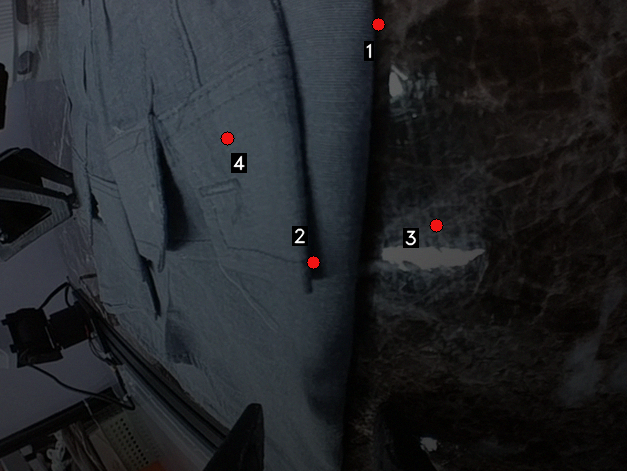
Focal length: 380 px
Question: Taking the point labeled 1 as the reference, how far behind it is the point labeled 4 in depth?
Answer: Depth difference is 0.026 m.

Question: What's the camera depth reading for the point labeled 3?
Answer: Roughly 0.067 m from the viewpoint.

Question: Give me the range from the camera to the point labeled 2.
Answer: The point labeled 2 sits about 0.080 m away.

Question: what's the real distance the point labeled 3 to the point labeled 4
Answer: The distance is about 0.052 m.

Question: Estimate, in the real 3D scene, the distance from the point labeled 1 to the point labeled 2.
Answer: Around 0.049 m, point to point.

